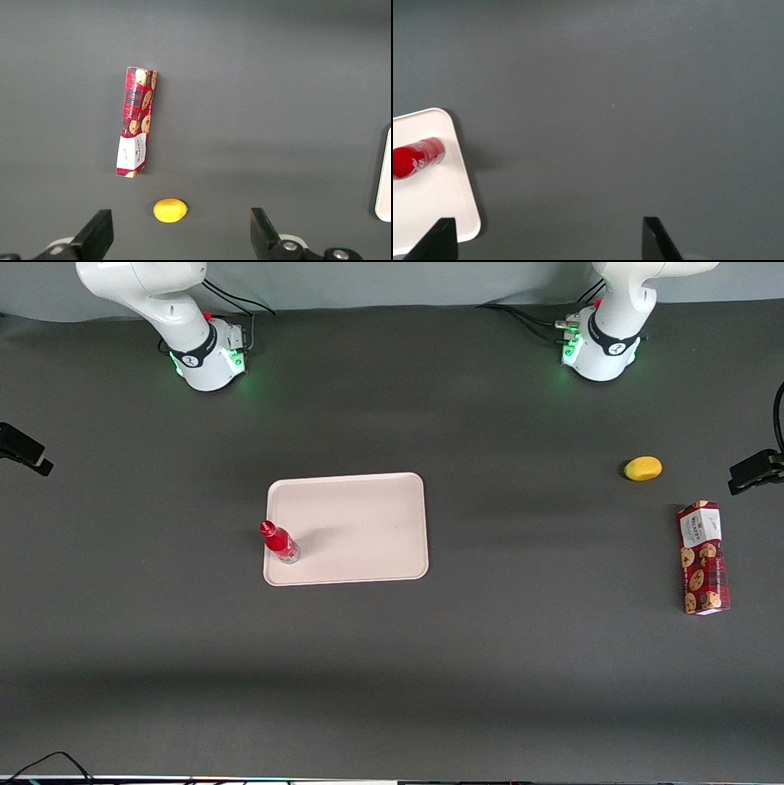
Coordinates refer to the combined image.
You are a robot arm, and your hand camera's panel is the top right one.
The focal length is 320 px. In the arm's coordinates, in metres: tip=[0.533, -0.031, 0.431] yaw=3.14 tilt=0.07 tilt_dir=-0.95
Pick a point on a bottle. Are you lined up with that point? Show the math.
Bottle: at (403, 162)
Spot straight below the gripper: (572, 126)
Offset right in the image ≈ -0.253 m
Offset up in the image ≈ -0.034 m
Image right, in the arm's axes = (cos(yaw), sin(yaw)) = (cos(3.14), sin(3.14)) = (-1.000, 0.002)
Image up, in the arm's axes = (-sin(yaw), cos(yaw)) = (-0.002, -1.000)
Move = offset right × image right + offset up × image up = -0.253 × (-1.000, 0.002) + (-0.034) × (-0.002, -1.000) = (0.253, 0.033) m
New position = tip + move = (0.533, -0.031) + (0.253, 0.033) = (0.786, 0.002) m
Distance to move = √(0.253² + 0.033²) = 0.255 m
Lined up (within 0.02 m)? 0.255 ≥ 0.02, so no
